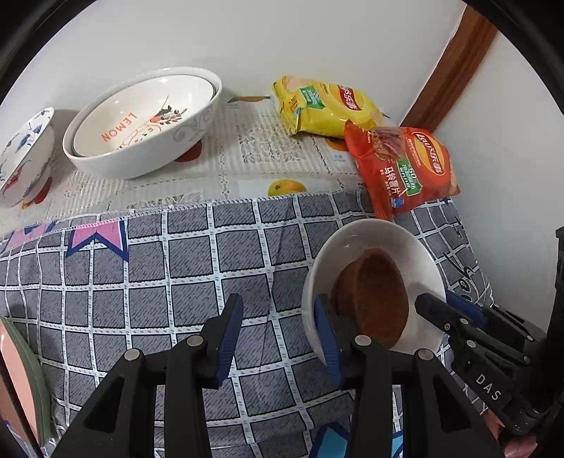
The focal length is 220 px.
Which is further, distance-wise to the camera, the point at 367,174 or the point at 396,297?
the point at 367,174

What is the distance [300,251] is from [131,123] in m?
0.281

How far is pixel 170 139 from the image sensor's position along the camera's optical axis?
15.1cm

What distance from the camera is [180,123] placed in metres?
0.145

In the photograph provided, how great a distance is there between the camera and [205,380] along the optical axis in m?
0.063

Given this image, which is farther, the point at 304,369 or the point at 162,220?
the point at 162,220

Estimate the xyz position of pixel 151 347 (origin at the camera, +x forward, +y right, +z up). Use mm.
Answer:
(136, -100, -81)

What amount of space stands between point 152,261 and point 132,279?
0.025 metres

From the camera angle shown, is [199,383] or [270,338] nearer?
[199,383]

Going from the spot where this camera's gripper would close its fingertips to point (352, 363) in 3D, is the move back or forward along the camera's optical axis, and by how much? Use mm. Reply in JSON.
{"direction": "back", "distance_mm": 61}

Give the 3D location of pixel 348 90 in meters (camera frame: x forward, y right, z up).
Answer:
(0.253, 0.105, 0.234)

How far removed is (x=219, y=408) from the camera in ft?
0.407

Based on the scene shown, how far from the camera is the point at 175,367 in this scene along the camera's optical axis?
0.199 ft

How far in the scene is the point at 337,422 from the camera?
5.21 inches

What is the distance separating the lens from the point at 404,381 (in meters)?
0.062

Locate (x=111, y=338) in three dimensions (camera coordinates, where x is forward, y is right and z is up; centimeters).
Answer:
(12.9, -13.9, -7.8)

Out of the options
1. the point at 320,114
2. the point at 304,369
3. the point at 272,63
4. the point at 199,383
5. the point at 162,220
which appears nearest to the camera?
the point at 199,383

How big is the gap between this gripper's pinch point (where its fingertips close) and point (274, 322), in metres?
0.043

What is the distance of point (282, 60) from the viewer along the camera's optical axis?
0.810 feet

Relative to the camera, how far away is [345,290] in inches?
5.40

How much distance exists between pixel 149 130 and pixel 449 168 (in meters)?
0.407

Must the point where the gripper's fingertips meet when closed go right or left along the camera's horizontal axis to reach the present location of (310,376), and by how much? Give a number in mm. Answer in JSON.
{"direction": "right", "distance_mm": 25}

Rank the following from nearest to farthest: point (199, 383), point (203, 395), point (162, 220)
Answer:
1. point (199, 383)
2. point (203, 395)
3. point (162, 220)

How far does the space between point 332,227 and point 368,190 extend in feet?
0.180

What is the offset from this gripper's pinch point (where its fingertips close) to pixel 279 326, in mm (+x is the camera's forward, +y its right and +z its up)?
(33, 1, -30)

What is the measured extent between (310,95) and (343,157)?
3.67 inches

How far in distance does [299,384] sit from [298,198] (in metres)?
0.166
